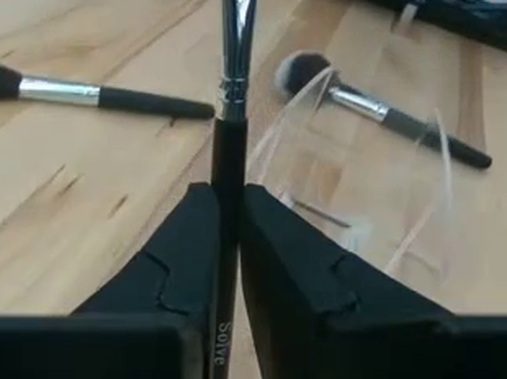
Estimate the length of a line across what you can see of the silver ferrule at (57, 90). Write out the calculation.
Physical size: about 4.7 cm
Edges: (19, 86), (99, 95)
Apparent size = sqrt((99 - 19)^2 + (95 - 86)^2) = 81 px
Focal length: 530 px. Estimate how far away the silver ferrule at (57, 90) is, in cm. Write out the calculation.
Distance from the camera = focal length * physical size / apparent size = 530 * 4.7 / 81 = 30.8 cm
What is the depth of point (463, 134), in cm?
38.7
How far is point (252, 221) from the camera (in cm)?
8.9
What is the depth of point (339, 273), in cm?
6.8
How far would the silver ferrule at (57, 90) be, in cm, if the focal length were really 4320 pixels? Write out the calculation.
Distance from the camera = focal length * physical size / apparent size = 4320 * 4.7 / 81 = 250.7 cm
